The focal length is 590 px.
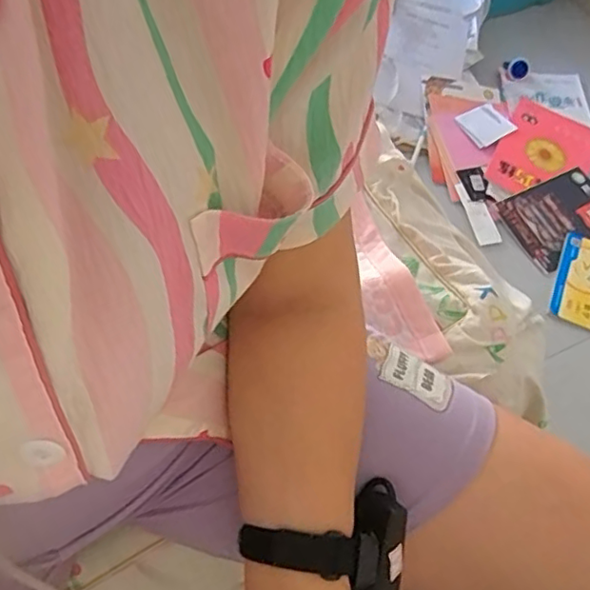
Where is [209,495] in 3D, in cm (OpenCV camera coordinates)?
(-6.3, 14.8, 43.6)

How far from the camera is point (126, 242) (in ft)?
0.718

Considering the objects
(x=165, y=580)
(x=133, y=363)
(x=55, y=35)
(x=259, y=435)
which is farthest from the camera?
(x=165, y=580)

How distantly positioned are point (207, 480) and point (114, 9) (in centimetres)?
32.7

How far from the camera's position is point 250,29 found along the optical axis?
0.684ft

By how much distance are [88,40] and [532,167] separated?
1.241 meters

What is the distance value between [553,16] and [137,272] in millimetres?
1691

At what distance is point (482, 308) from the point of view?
55.3 centimetres

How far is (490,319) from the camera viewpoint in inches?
21.76

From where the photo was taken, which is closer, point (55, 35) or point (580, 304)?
point (55, 35)

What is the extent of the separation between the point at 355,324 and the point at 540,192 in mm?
1001

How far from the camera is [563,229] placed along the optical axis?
1193 millimetres

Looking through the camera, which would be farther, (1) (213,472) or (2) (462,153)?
(2) (462,153)

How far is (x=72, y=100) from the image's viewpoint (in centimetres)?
19.5

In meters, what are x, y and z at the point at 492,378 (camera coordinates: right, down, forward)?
(0.185, 0.078, 0.552)

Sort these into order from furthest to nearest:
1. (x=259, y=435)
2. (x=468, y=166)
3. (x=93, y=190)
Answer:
(x=468, y=166), (x=259, y=435), (x=93, y=190)

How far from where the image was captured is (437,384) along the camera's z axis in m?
0.450

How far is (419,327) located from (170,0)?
1.303 ft

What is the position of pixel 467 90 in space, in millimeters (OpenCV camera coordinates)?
(396, -468, 1352)

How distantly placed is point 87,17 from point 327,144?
129 mm

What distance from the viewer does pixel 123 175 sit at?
0.209m

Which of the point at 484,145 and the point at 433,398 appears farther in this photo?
the point at 484,145

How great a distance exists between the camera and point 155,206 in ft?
0.733
